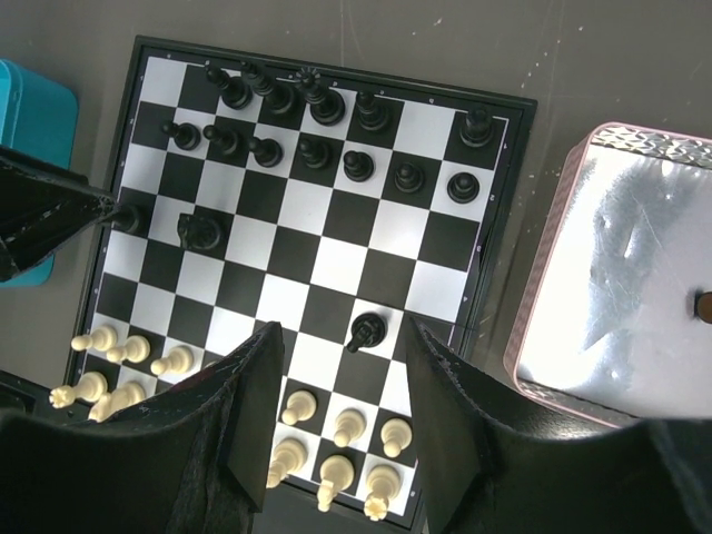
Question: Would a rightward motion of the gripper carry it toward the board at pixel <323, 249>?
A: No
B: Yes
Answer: A

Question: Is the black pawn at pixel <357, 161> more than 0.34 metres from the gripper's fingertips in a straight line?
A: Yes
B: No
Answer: B

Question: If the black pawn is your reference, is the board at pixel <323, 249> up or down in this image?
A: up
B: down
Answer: B

